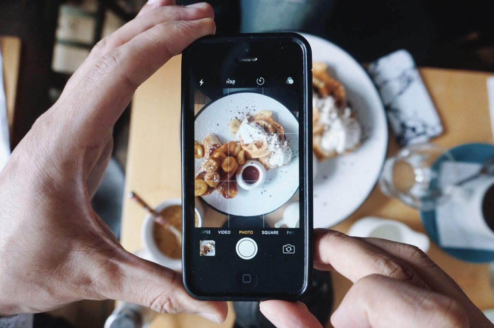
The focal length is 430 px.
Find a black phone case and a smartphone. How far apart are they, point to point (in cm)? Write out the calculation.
Black phone case: pixel (307, 160), depth ≈ 20.2 cm
Smartphone: pixel (246, 167), depth ≈ 21.0 cm
Offset in the image plane ≈ 2.9 cm
Depth offset = 21.0 - 20.2 = 0.8 cm
Straight-line distance = sqrt(offset in the image plane^2 + depth offset^2) = sqrt(2.9^2 + 0.8^2) = 3.0 cm
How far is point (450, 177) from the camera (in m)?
0.292
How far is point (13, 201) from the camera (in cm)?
20.2
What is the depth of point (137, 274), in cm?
20.0
